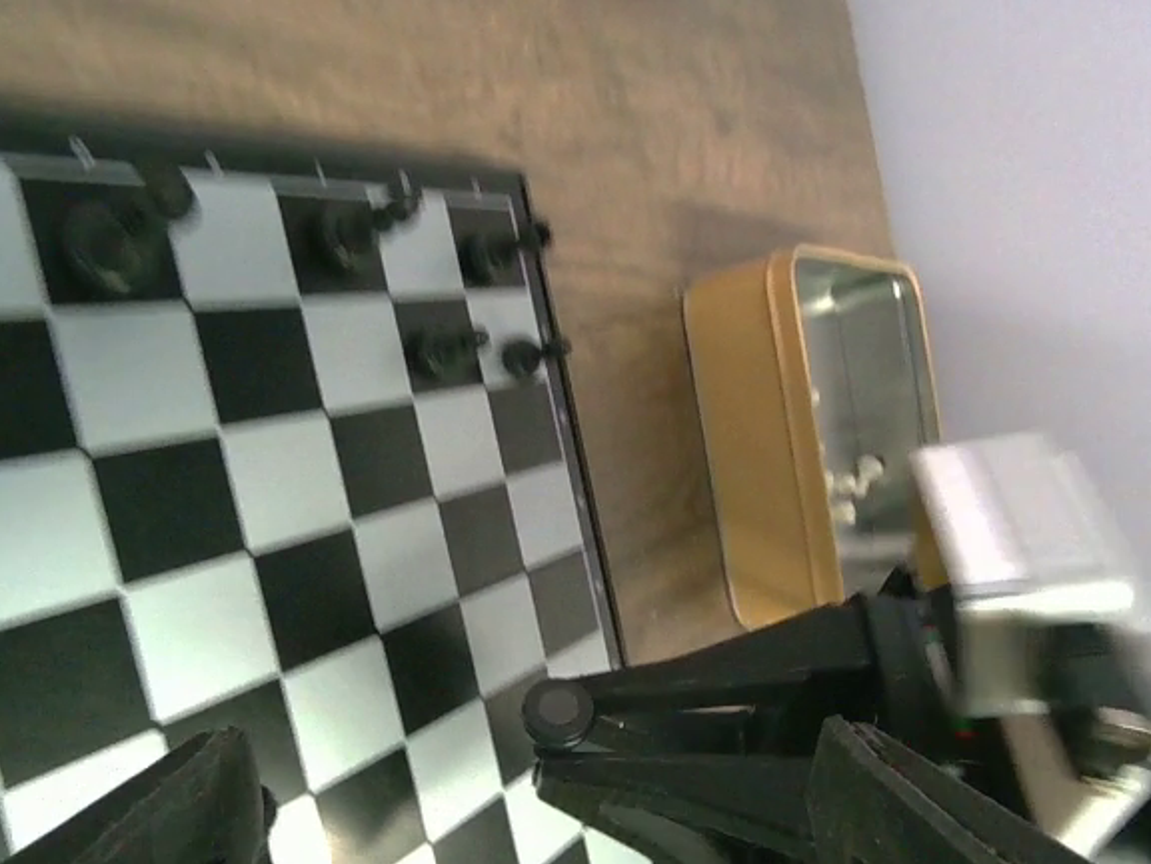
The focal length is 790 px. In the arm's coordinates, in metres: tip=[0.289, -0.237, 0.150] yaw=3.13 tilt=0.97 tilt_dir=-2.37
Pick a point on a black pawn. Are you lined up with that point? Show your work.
Black pawn: at (486, 251)
Where the gripper would land if lowered straight down: (159, 711)
Error right in the image ≈ 0.093 m
Error up in the image ≈ 0.144 m
Image right, in the arm's axes = (cos(yaw), sin(yaw)) = (cos(3.13), sin(3.13)) = (-1.000, 0.012)
Image up, in the arm's axes = (-sin(yaw), cos(yaw)) = (-0.012, -1.000)
Move = error right × image right + error up × image up = 0.093 × (-1.000, 0.012) + 0.144 × (-0.012, -1.000) = (-0.095, -0.143) m
Target = tip + move = (0.289, -0.237) + (-0.095, -0.143) = (0.194, -0.380) m
Length of the move = √((-0.095)² + (-0.143)²) = 0.172 m
Lined up (within 0.02 m)? 0.172 ≥ 0.02, so no
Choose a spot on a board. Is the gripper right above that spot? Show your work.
Board: at (188, 509)
Where the gripper would land if lowered straight down: (159, 711)
Error right in the image ≈ 0.003 m
Error up in the image ≈ 0.047 m
Image right, in the arm's axes = (cos(yaw), sin(yaw)) = (cos(3.13), sin(3.13)) = (-1.000, 0.012)
Image up, in the arm's axes = (-sin(yaw), cos(yaw)) = (-0.012, -1.000)
Move = error right × image right + error up × image up = 0.003 × (-1.000, 0.012) + 0.047 × (-0.012, -1.000) = (-0.004, -0.047) m
Target = tip + move = (0.289, -0.237) + (-0.004, -0.047) = (0.285, -0.284) m
Length of the move = √((-0.004)² + (-0.047)²) = 0.047 m
Lined up (within 0.02 m)? 0.047 ≥ 0.02, so no
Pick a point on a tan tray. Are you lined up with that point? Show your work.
Tan tray: at (766, 361)
Where the gripper would land if lowered straight down: (159, 711)
Error right in the image ≈ 0.251 m
Error up in the image ≈ 0.140 m
Image right, in the arm's axes = (cos(yaw), sin(yaw)) = (cos(3.13), sin(3.13)) = (-1.000, 0.012)
Image up, in the arm's axes = (-sin(yaw), cos(yaw)) = (-0.012, -1.000)
Move = error right × image right + error up × image up = 0.251 × (-1.000, 0.012) + 0.140 × (-0.012, -1.000) = (-0.253, -0.137) m
Target = tip + move = (0.289, -0.237) + (-0.253, -0.137) = (0.036, -0.374) m
Length of the move = √((-0.253)² + (-0.137)²) = 0.288 m
Lined up (within 0.02 m)? 0.288 ≥ 0.02, so no
